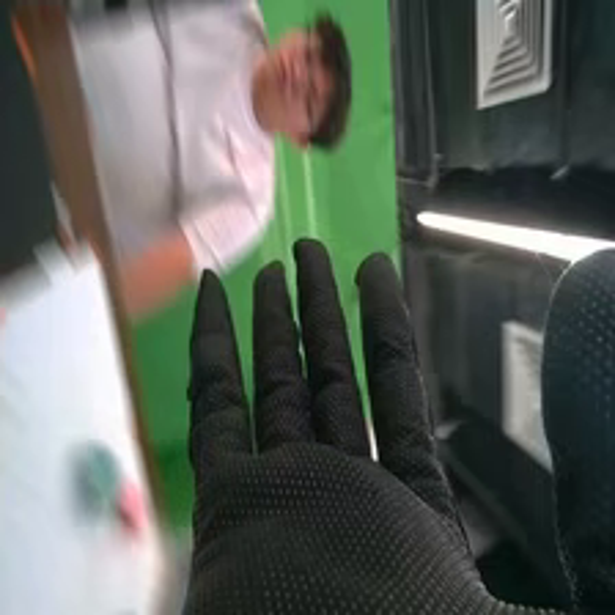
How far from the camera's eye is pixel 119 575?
0.345 meters

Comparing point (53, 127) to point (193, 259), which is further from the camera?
point (193, 259)

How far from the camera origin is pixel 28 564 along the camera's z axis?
22.4cm

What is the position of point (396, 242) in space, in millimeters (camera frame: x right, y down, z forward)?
(426, -174, 1528)

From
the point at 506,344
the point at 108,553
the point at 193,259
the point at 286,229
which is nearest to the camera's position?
the point at 108,553

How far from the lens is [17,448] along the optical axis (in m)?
0.229

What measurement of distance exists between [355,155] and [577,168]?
1263 mm

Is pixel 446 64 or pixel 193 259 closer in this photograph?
pixel 193 259

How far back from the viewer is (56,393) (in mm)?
279

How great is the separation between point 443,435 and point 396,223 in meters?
1.578

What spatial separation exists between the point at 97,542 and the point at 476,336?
2.273 m

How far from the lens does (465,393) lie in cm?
226.5

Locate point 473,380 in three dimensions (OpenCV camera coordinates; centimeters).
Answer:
(115.9, 29.7, 218.9)

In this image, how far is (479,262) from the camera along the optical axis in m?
2.075

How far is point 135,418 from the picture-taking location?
45.2 cm

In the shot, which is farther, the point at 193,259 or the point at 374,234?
the point at 374,234

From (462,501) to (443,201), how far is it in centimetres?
161.3

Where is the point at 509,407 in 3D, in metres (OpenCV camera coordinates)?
(1.266, 0.364, 1.958)

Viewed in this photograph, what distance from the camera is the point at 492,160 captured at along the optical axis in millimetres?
2004

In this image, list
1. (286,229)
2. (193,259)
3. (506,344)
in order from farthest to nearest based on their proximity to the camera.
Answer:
(506,344), (286,229), (193,259)

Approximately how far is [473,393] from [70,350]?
2384 mm

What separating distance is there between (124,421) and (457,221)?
211.3 centimetres

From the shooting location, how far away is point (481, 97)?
202.1cm
